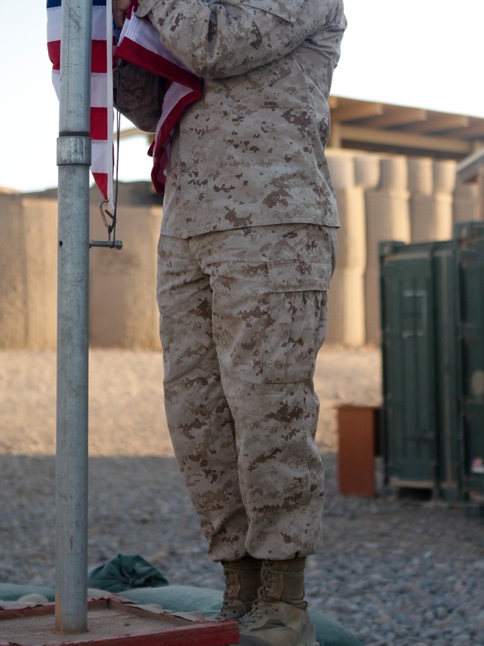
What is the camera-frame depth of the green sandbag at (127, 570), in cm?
435.5
